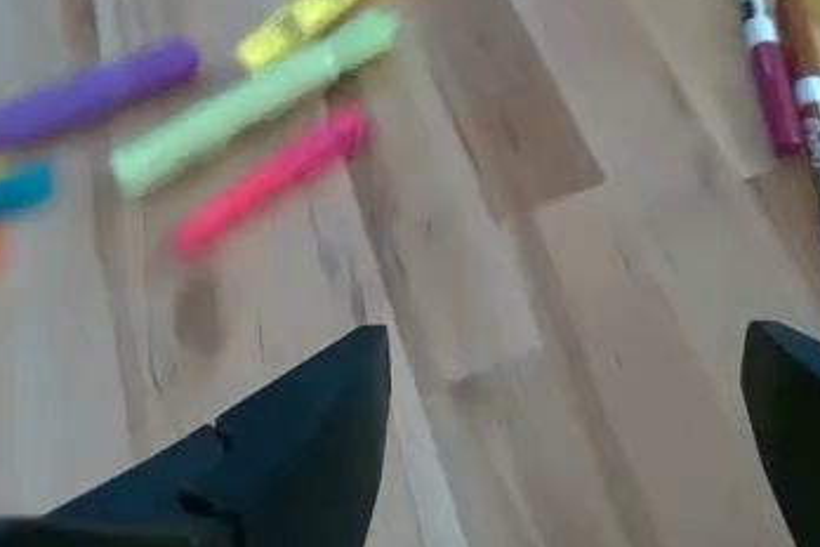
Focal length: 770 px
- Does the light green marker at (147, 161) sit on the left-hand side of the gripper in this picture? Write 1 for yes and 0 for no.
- 1
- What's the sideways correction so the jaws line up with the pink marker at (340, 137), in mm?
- left: 73 millimetres
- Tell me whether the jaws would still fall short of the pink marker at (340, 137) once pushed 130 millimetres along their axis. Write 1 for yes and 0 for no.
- 1
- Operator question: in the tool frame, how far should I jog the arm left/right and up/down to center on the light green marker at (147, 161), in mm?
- left: 144 millimetres, then down: 23 millimetres
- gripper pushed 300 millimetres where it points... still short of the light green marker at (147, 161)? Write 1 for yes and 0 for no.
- 0
